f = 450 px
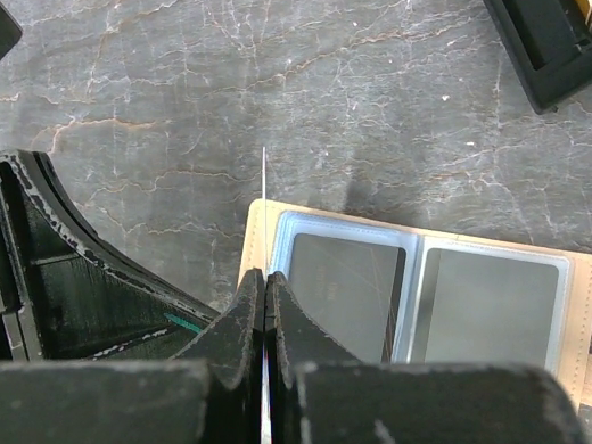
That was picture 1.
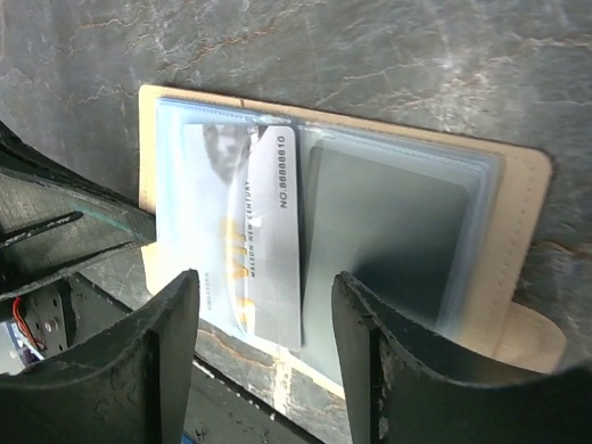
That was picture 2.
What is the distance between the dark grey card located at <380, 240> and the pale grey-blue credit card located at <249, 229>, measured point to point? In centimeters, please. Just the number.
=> 5.2
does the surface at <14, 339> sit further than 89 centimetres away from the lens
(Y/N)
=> N
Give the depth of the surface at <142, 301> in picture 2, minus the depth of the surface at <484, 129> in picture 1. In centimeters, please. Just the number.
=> 3.8
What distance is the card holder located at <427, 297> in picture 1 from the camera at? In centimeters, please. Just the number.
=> 21.3
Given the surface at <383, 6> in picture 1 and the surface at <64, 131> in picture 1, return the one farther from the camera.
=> surface at <64, 131> in picture 1
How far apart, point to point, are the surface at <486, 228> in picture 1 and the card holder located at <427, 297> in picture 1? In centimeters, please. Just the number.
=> 4.2
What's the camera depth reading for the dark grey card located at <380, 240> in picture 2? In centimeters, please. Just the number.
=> 14.6
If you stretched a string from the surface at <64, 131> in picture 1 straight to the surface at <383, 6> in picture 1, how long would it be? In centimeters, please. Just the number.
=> 21.8
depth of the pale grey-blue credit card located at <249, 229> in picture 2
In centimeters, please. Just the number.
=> 17.2
